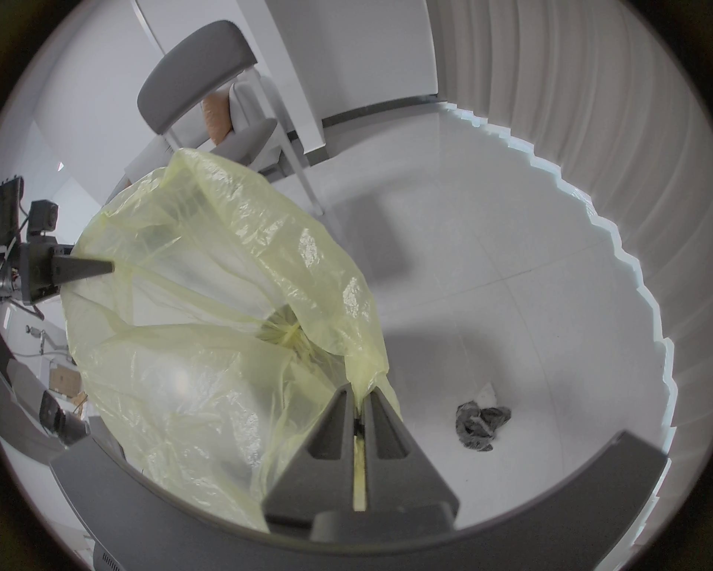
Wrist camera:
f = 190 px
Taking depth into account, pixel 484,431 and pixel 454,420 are 15.4 centimetres apart.
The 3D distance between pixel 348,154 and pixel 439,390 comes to 124.8 centimetres.
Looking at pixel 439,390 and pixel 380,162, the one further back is pixel 380,162.
